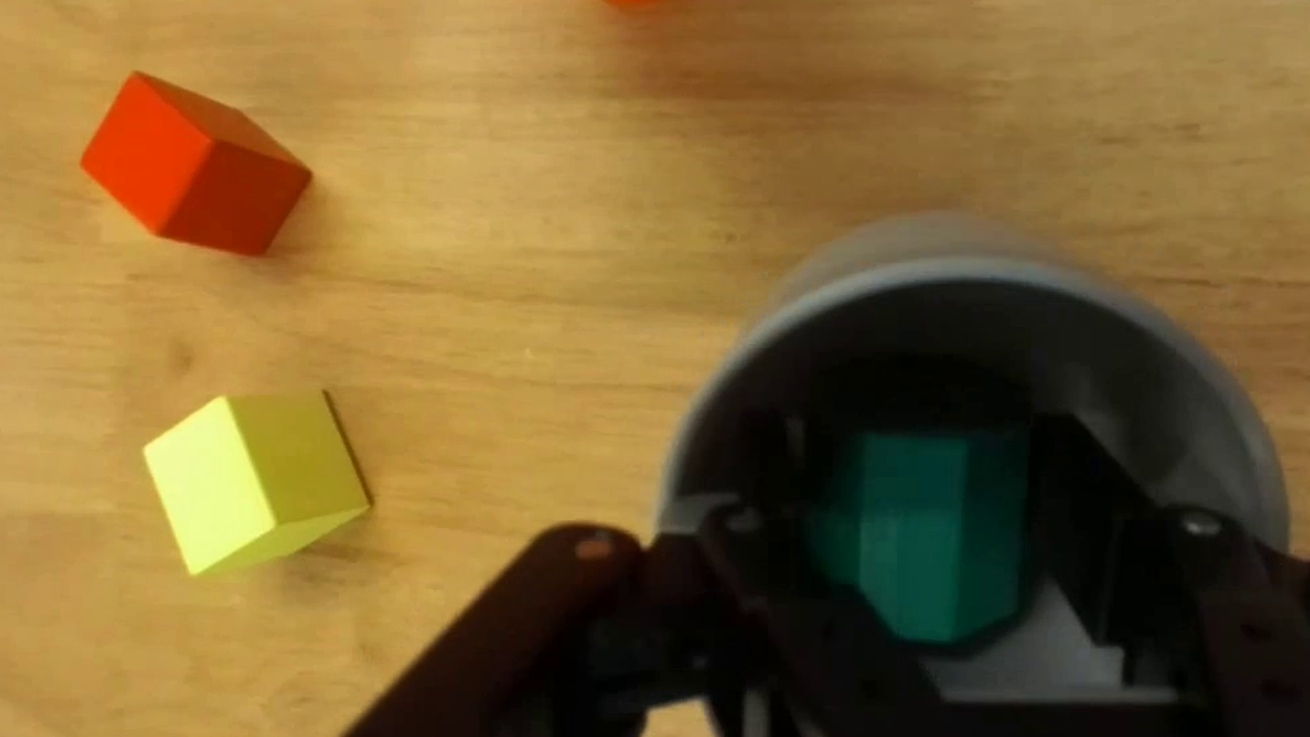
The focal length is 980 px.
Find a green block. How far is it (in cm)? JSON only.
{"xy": [921, 536], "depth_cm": 15.4}
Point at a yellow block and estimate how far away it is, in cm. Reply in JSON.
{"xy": [258, 487], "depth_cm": 22.3}
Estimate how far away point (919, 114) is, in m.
0.209
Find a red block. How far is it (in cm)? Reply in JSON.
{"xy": [197, 166], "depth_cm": 22.8}
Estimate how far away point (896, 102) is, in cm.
21.1
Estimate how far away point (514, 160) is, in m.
0.239
